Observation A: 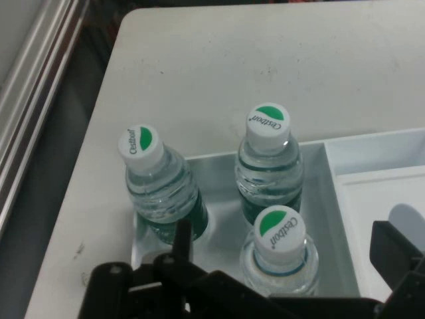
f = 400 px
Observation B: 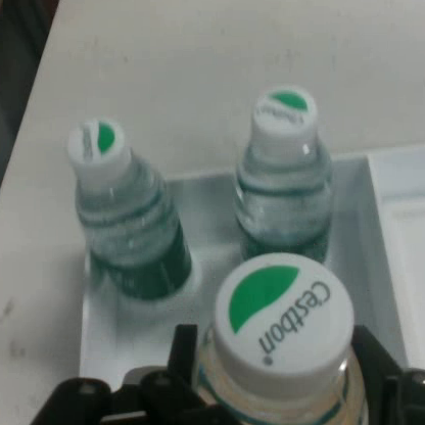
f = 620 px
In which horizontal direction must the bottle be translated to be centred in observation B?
right

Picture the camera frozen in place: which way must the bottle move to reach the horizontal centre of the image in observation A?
left

